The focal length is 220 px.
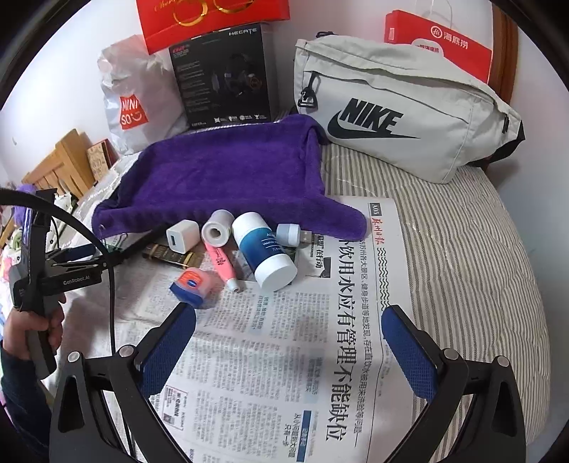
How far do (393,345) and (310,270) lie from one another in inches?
4.95

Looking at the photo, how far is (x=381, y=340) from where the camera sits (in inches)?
6.22

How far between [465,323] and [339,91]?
34.7cm

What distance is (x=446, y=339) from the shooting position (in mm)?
150

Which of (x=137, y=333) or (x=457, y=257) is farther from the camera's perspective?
(x=457, y=257)

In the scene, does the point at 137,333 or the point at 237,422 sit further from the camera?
the point at 137,333

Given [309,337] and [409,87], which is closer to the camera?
[309,337]

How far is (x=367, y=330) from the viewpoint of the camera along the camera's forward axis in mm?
165

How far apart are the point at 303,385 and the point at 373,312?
86 millimetres

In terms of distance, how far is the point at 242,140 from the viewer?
35.5cm

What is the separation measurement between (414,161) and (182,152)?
41.0cm

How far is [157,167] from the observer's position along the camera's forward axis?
13.91 inches

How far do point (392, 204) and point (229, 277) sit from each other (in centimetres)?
20.0

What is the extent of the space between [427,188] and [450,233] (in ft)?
0.291

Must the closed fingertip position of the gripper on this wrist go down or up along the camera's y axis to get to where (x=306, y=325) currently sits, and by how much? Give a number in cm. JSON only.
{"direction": "down", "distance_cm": 3.3}

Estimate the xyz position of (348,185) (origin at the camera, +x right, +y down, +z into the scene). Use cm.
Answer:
(8.0, -7.8, 28.4)

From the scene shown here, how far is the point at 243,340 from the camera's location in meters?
0.166

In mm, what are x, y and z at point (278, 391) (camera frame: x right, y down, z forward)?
(-9, 117, 142)

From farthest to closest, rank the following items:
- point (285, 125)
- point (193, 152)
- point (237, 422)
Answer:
point (193, 152), point (285, 125), point (237, 422)

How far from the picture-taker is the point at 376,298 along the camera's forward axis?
0.601ft

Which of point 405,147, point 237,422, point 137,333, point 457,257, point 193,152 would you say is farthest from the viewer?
point 193,152

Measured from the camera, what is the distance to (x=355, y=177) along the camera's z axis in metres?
0.294

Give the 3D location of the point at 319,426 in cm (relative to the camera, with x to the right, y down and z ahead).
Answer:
(2.4, 14.2, 12.3)

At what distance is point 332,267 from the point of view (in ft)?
0.684

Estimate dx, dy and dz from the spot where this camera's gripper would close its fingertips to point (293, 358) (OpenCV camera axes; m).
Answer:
(0.003, 0.055, 0.026)

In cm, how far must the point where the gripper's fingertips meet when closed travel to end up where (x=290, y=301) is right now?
6.4

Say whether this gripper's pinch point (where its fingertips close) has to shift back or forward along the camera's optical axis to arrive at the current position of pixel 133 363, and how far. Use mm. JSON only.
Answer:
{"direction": "back", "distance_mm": 73}
